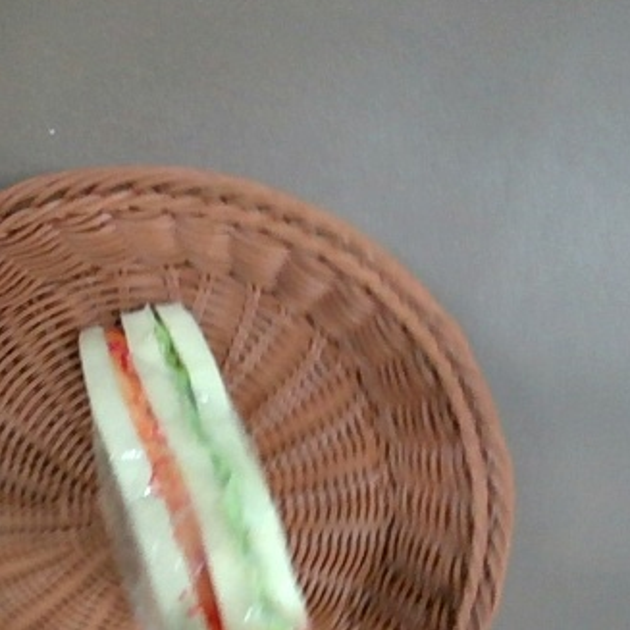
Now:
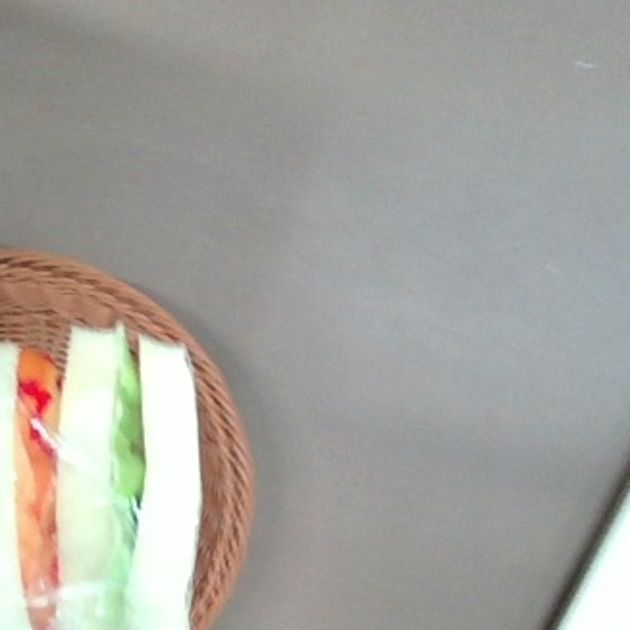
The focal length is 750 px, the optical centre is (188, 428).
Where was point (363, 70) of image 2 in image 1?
out of view
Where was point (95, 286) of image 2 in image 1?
[269, 214]
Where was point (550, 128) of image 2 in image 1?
out of view
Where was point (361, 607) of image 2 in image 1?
out of view
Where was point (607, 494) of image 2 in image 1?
out of view
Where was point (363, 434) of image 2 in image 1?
out of view
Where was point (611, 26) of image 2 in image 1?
out of view
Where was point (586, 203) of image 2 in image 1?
out of view
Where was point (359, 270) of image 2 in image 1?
out of view
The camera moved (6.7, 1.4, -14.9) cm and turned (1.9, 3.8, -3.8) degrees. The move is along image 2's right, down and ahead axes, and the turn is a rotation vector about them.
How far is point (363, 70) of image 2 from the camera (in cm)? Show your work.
Match in image 1: out of view, so can't triangulate
Estimated depth ≈ 44.5 cm
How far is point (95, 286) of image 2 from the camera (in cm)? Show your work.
Match in image 1: (269, 214)
Lens distortion: small
With the camera's turn undone = (269, 214) rotated by (-1.9, -3.8, 3.8) degrees = (231, 246)
Shift in x = 231 - 95 = 136 px
Pixels from centre = 231 - 188 = 43 px
Depth = (focal length × move right - pixels from centre × move ahead) / shift = (750 × 6.7 - 43 × (-14.9)) / 136 = (5025 - (-640.7)) / 136 = 5665.7 / 136 = 41.7 cm
